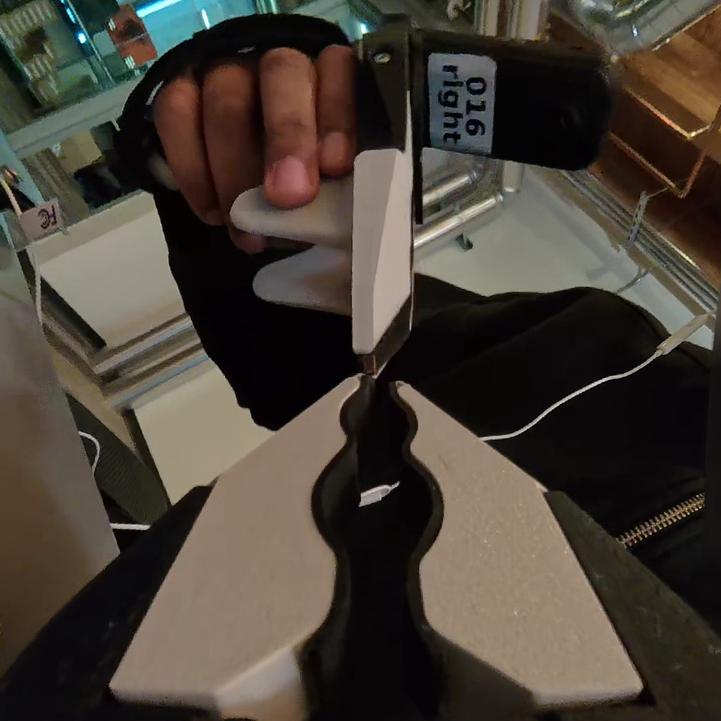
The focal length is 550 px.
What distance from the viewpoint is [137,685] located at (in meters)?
0.062

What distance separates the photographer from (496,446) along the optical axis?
12.02 inches

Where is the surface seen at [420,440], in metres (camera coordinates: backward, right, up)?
(-0.108, 0.012, -0.017)

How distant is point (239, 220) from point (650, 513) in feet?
0.763

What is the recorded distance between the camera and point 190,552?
81mm

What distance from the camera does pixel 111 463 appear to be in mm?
423

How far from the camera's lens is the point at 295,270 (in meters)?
0.213

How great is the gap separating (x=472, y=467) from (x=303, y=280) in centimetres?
12.6

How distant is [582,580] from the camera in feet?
0.241

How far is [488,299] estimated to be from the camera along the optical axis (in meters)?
0.422

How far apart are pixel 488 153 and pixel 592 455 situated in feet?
0.538

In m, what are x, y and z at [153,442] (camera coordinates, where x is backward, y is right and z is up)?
(-2.919, -1.074, -0.457)

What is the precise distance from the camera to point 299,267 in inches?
8.40

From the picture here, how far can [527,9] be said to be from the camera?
2554 mm

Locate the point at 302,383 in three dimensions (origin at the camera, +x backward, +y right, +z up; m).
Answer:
(-0.395, -0.039, -0.020)

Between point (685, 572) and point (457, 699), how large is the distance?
232 millimetres
